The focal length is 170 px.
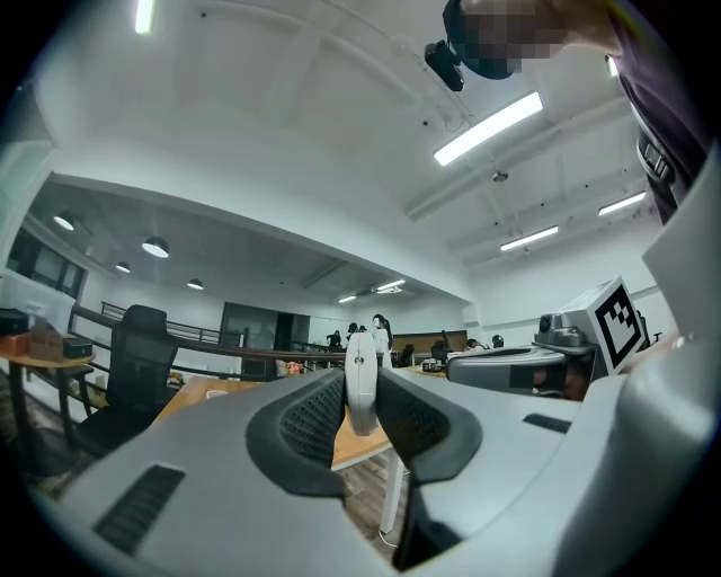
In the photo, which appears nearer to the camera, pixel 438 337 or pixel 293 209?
pixel 293 209

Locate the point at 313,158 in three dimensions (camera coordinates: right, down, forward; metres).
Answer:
(-0.688, -1.920, 2.166)

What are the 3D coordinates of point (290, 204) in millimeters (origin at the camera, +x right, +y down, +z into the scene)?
(-797, -938, 1772)

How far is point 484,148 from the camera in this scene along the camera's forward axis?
1.74 metres

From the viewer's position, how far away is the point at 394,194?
3.01 m

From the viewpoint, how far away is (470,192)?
259.0 centimetres

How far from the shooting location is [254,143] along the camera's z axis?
5.297 ft

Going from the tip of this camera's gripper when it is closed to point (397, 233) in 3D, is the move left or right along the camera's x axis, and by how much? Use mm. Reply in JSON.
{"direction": "right", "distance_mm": 646}

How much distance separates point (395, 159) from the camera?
2.35 meters

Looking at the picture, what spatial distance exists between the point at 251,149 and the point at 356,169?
5.373 ft

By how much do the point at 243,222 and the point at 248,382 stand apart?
4.900 feet

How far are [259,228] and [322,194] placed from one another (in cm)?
97.0

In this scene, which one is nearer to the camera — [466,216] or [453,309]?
[466,216]

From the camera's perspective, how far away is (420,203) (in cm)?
303.4

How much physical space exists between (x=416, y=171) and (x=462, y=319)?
432.2cm

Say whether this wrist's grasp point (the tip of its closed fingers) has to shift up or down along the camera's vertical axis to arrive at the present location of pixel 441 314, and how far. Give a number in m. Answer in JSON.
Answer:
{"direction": "down", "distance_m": 0.891}

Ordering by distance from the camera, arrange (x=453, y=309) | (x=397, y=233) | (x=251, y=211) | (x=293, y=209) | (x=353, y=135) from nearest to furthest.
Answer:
(x=251, y=211)
(x=293, y=209)
(x=353, y=135)
(x=397, y=233)
(x=453, y=309)

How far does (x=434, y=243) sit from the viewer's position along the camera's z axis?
3726 millimetres

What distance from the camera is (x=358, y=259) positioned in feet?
7.46

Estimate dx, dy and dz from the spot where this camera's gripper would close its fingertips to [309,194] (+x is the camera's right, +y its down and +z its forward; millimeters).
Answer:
(-648, -1221, 1860)

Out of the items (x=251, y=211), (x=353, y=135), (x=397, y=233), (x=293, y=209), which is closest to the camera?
(x=251, y=211)

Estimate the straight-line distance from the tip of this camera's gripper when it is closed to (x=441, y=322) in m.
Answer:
5.86

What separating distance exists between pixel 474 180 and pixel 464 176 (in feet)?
0.60

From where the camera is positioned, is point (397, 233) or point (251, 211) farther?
point (397, 233)

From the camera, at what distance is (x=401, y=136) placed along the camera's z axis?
1.98 m

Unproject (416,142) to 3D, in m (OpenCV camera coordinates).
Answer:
(0.842, -2.148, 2.038)

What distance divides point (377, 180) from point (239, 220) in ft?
7.70
